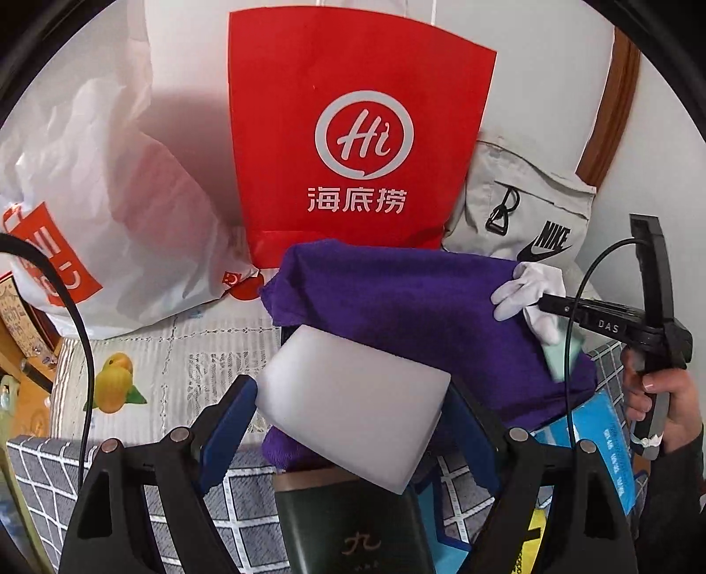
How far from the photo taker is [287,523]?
10.7cm

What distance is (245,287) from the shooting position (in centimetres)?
28.1

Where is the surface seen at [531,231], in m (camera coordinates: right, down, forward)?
(0.248, -0.101, 0.296)

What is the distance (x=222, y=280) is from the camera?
0.264 metres

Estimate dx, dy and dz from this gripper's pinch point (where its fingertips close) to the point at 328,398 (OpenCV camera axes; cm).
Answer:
(-0.8, 0.4, -2.2)

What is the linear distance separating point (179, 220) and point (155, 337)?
0.124m

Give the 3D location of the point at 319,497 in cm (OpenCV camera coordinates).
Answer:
(-1.5, 10.2, 11.8)

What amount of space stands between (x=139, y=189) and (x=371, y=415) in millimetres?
199

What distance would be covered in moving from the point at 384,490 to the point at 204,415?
0.104 metres

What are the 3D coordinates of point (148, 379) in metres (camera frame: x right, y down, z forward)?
(-0.188, 0.068, 0.198)

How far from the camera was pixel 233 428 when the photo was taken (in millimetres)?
86

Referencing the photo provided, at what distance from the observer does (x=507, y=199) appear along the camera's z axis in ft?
0.921

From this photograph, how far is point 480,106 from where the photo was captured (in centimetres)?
17.9

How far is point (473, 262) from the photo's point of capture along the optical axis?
31.1cm

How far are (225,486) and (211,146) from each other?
1.195ft

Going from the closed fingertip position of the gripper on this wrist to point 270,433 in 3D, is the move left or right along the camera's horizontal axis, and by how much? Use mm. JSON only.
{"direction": "left", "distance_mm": 51}

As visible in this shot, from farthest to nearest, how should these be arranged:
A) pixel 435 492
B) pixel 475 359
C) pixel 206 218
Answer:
pixel 475 359, pixel 206 218, pixel 435 492

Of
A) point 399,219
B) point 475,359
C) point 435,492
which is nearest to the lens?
point 435,492

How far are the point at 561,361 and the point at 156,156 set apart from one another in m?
0.426

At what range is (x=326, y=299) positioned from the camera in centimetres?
27.3

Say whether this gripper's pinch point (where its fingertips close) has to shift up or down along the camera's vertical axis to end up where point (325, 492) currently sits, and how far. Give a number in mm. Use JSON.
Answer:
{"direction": "down", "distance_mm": 64}

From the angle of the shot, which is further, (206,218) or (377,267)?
(377,267)

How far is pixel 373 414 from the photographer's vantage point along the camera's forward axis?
0.101 m

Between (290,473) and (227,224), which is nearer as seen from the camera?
(290,473)

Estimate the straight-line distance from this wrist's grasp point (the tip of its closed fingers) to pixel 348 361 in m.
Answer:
0.016

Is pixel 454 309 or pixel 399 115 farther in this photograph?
pixel 454 309

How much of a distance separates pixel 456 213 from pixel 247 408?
0.326 metres
